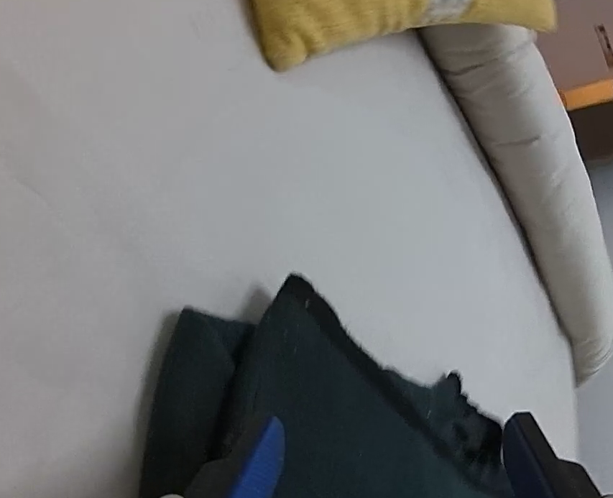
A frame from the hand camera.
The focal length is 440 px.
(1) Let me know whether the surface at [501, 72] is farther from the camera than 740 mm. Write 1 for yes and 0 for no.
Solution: 0
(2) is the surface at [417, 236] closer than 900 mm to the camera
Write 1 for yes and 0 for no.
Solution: 1
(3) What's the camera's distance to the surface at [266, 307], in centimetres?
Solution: 20.5
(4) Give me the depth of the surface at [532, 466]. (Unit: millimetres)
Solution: 77
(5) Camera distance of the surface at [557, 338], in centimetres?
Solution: 71.8
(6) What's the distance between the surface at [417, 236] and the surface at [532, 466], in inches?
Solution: 11.6
